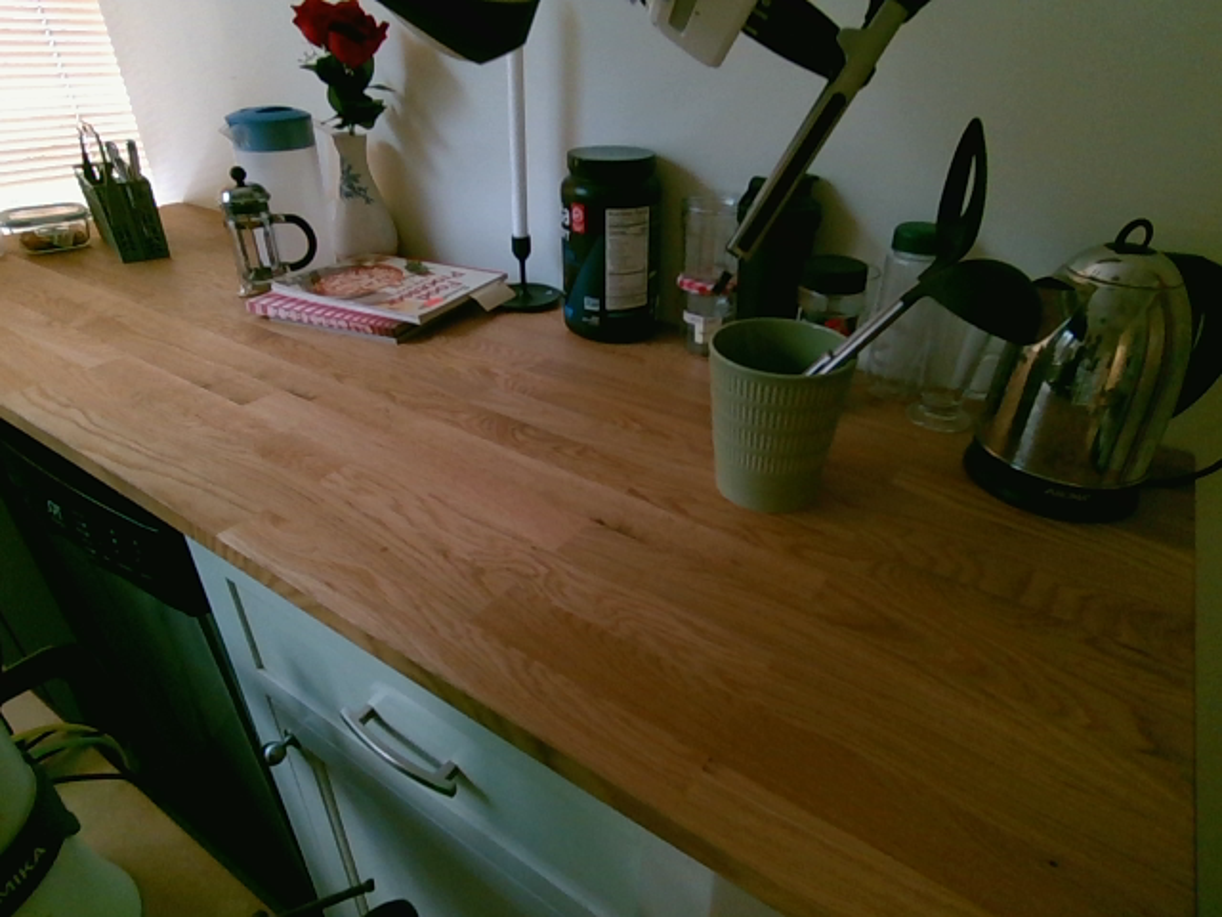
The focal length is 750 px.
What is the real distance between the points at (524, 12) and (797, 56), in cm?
21.4
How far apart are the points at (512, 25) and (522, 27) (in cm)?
1.0
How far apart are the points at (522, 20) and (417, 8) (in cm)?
6.9
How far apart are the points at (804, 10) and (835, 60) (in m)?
0.041
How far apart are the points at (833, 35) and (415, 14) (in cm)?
29.7
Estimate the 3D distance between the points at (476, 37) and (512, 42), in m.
0.027
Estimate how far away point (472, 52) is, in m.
0.490
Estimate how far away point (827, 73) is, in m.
0.565
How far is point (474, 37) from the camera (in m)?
0.475
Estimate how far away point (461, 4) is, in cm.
46.0
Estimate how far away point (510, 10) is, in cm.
47.6
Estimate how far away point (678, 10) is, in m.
0.590
